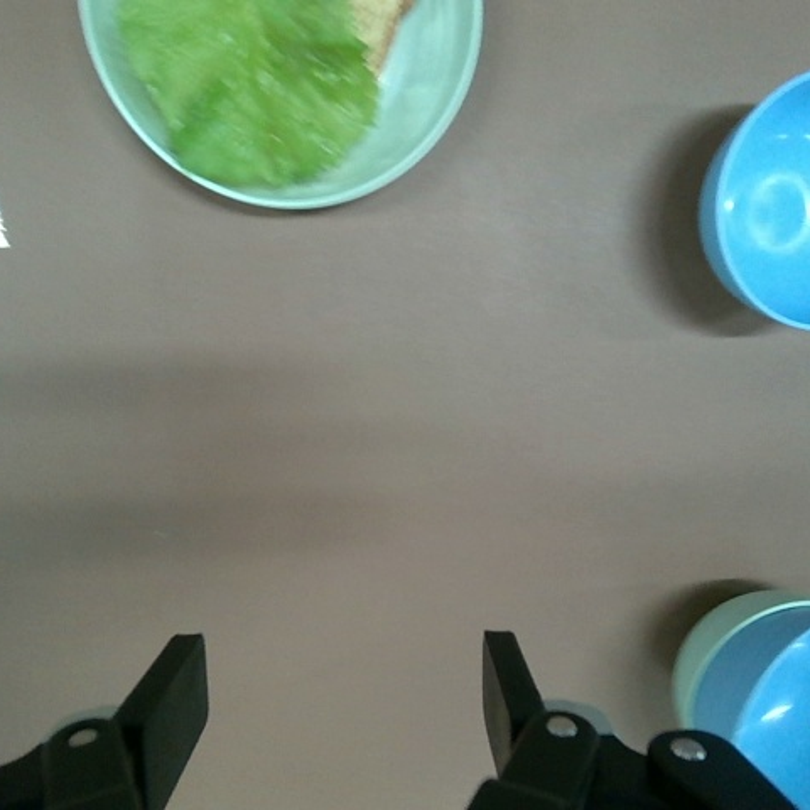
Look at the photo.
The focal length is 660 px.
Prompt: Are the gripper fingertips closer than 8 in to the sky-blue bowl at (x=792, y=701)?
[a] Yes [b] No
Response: b

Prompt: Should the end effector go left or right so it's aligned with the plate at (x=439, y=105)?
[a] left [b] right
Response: b

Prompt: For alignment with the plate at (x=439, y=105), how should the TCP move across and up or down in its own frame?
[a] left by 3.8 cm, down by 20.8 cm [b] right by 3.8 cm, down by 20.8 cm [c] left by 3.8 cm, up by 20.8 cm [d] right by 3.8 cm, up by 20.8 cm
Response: d

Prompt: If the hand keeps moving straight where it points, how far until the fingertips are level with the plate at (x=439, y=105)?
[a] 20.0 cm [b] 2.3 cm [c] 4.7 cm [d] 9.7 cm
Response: a

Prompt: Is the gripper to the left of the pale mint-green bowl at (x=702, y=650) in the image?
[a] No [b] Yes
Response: b

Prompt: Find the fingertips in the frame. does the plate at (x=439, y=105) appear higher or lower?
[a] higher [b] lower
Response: a

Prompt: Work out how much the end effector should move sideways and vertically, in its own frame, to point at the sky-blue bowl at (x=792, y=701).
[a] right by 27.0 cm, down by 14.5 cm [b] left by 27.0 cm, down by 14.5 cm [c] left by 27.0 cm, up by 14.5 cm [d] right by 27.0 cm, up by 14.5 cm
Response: a

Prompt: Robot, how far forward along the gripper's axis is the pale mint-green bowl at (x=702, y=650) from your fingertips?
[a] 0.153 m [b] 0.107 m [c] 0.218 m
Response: c

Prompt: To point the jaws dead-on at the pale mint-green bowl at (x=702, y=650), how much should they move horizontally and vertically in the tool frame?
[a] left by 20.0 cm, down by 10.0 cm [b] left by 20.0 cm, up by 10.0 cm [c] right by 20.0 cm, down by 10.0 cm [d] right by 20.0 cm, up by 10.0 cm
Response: c

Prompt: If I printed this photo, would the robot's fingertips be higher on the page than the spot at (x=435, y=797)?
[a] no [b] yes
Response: b

